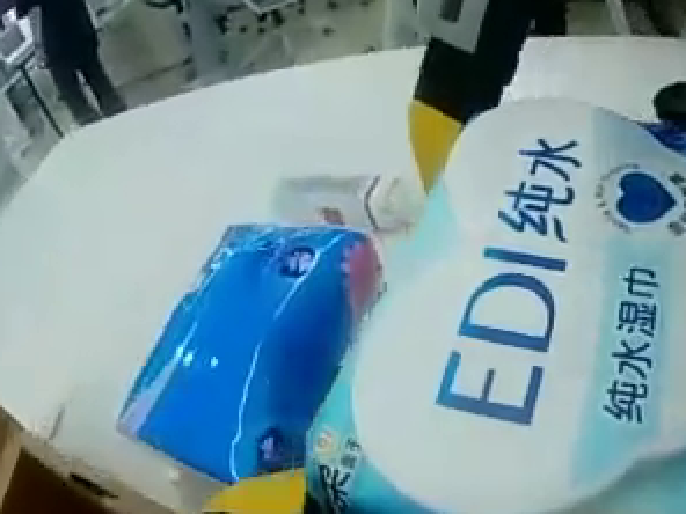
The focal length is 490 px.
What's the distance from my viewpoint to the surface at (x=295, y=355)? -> about 206mm
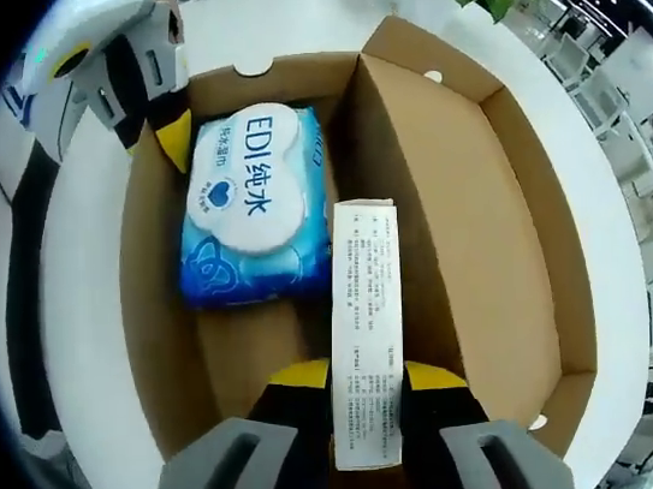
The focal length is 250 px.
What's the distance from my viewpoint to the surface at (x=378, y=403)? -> about 84mm
